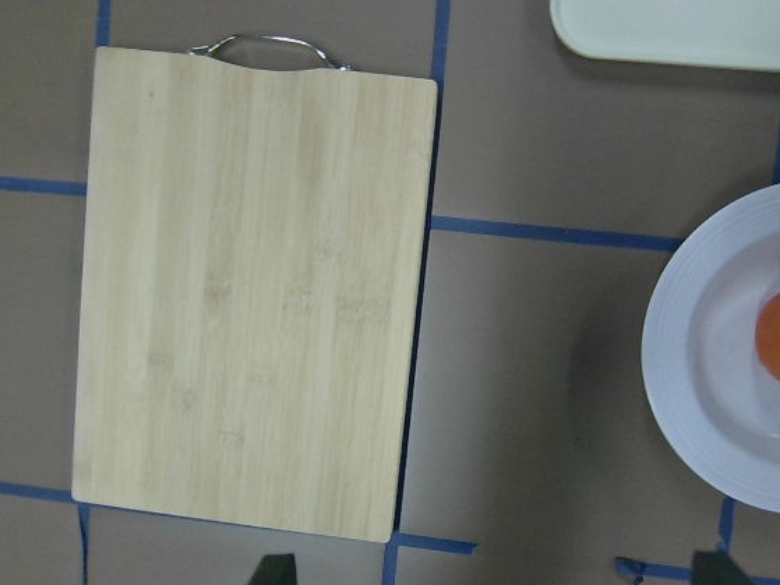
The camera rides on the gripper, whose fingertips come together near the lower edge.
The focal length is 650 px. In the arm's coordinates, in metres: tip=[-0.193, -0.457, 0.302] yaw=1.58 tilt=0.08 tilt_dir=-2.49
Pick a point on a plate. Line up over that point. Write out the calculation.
Plate: at (678, 363)
Going straight down, the gripper lands at: (478, 394)
Gap right in the picture ≈ 0.134 m
Gap up in the picture ≈ 0.024 m
Picture right, in the arm's axes = (cos(yaw), sin(yaw)) = (cos(1.58), sin(1.58)) = (-0.009, 1.000)
Picture up, in the arm's axes = (-sin(yaw), cos(yaw)) = (-1.000, -0.009)
Move = gap right × picture right + gap up × picture up = 0.134 × (-0.009, 1.000) + 0.024 × (-1.000, -0.009) = (-0.025, 0.134) m
Target = tip + move = (-0.193, -0.457) + (-0.025, 0.134) = (-0.218, -0.323) m
Length of the move = √((-0.025)² + 0.134²) = 0.136 m
Lined up before the move (within 0.02 m)? 0.136 ≥ 0.02, so no
